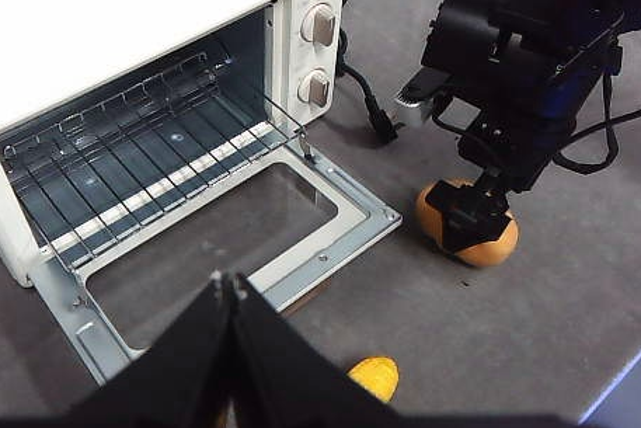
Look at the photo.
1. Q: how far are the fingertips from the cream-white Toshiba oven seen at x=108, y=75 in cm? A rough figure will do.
Roughly 37 centimetres.
